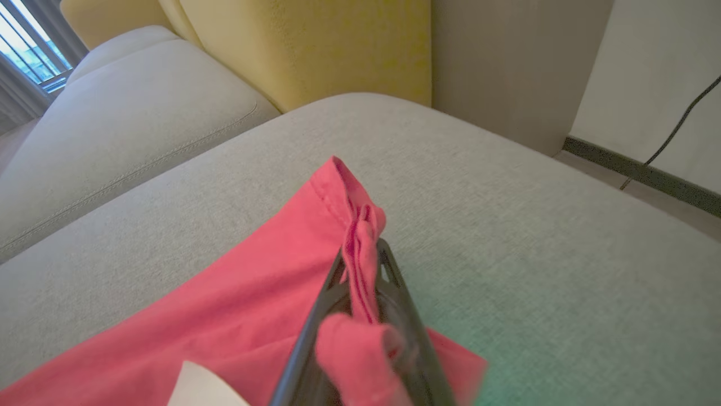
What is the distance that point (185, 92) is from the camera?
21.03 inches

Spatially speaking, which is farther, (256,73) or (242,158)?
(256,73)

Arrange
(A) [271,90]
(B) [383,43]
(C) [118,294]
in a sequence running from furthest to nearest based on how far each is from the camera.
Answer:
1. (A) [271,90]
2. (B) [383,43]
3. (C) [118,294]

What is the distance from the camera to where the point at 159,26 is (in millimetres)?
1520

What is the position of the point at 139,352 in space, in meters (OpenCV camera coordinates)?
(-0.107, 0.061, 0.130)

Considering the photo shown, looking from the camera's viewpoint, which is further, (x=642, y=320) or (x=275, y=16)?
(x=275, y=16)

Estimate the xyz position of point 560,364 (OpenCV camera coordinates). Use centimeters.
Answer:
(8.8, 6.1, 11.9)

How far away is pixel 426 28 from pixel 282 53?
0.264m

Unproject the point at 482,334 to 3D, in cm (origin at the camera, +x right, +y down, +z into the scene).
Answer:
(5.8, 5.2, 13.2)

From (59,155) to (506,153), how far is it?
67.5 cm

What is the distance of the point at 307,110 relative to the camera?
356 millimetres

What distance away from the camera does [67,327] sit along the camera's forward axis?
0.173 m

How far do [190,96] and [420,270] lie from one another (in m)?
0.569

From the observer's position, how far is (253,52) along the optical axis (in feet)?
1.625

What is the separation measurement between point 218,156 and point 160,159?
19.6 centimetres

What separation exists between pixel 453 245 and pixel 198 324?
0.472ft

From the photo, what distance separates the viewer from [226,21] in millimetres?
538

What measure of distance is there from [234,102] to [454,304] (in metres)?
0.511

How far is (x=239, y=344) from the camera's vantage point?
0.123 meters

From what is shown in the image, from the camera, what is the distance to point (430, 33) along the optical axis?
50.9 cm

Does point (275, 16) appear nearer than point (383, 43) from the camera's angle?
Yes

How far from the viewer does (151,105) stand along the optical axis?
20.05 inches

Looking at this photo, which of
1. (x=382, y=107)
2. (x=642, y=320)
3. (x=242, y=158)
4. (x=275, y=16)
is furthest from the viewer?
(x=275, y=16)
